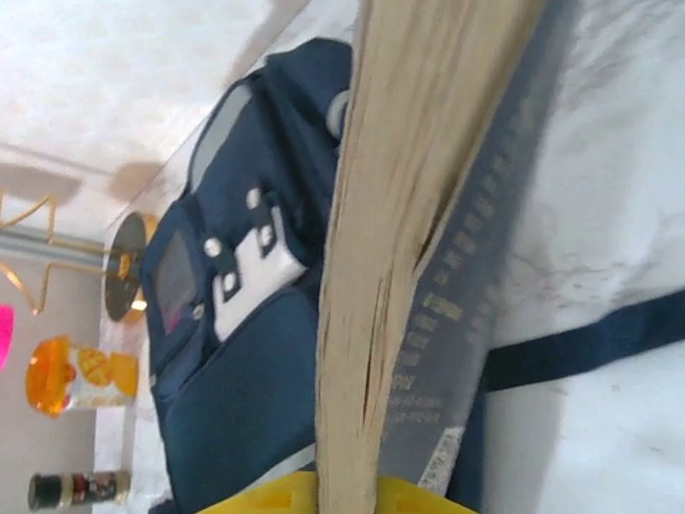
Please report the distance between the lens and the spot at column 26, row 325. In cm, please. Depth: 85.2 cm.
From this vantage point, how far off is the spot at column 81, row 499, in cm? 63.1 cm, roughly.
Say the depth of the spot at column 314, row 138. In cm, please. It's roughly 37.6 cm from the lens.
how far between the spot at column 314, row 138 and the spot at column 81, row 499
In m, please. approx 0.526 m
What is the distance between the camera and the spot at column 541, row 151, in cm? Somewhere near 32.4 cm.
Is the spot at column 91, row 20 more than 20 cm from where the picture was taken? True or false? True.
